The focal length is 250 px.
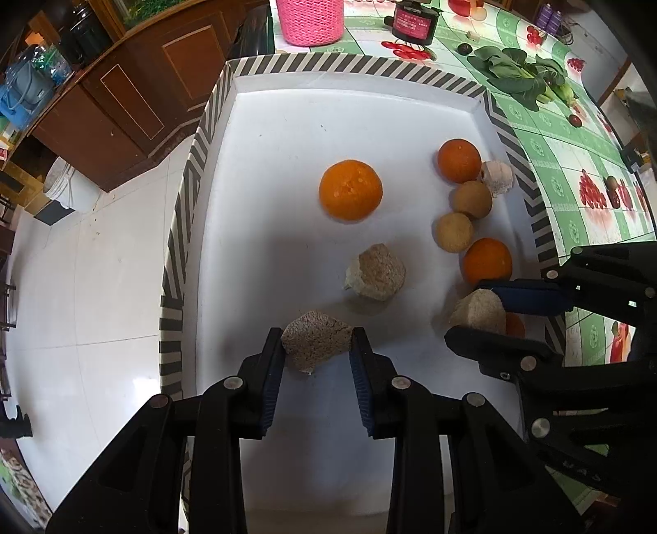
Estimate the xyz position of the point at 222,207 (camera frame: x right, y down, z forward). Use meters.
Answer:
(-0.057, -0.038, 0.143)

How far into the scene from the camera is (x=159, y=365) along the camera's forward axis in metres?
0.09

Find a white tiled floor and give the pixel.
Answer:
[82, 267]

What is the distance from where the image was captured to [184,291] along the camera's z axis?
114mm

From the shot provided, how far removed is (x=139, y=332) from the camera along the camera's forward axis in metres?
0.88

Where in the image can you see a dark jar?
(412, 20)

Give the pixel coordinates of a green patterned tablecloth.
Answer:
[582,148]

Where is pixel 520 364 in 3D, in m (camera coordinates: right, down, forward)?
(0.076, 0.035, 0.066)

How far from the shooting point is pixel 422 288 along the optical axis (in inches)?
5.31

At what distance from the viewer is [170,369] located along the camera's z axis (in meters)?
0.09

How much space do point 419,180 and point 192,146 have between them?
140mm

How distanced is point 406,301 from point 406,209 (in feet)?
0.18

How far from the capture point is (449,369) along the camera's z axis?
124 mm

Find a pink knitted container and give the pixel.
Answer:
(310, 18)

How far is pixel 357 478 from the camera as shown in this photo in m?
0.11

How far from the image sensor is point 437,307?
0.13 metres

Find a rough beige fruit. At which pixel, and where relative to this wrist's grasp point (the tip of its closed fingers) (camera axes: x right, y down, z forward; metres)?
[313, 344], offset (-0.001, -0.002, -0.021)

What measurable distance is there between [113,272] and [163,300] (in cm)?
125.6

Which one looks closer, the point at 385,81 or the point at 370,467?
the point at 370,467

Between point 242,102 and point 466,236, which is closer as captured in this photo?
point 466,236

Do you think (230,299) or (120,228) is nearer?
(230,299)

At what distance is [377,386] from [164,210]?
48.03 inches
